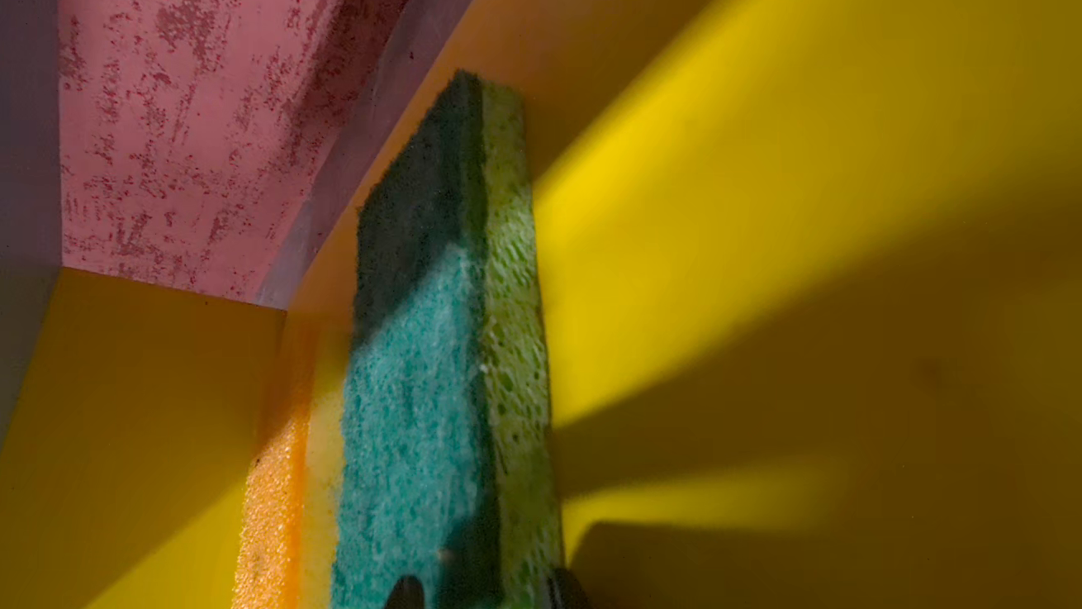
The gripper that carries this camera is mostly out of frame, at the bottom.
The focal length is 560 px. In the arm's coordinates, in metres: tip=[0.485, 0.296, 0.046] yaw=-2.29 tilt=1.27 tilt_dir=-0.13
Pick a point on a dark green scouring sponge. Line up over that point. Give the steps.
Dark green scouring sponge: at (423, 421)
Spot straight below the gripper: (468, 601)
Offset right in the image ≈ -0.013 m
Offset up in the image ≈ 0.031 m
Image right, in the arm's axes = (cos(yaw), sin(yaw)) = (cos(-2.29), sin(-2.29)) = (-0.659, -0.752)
Image up, in the arm's axes = (-sin(yaw), cos(yaw)) = (0.752, -0.659)
Move = offset right × image right + offset up × image up = -0.013 × (-0.659, -0.752) + 0.031 × (0.752, -0.659) = (0.032, -0.011) m
Target = tip + move = (0.485, 0.296) + (0.032, -0.011) = (0.517, 0.285) m
Length of the move = √(0.032² + (-0.011)²) = 0.034 m
Already lined up (within 0.02 m)? 0.034 ≥ 0.02, so no
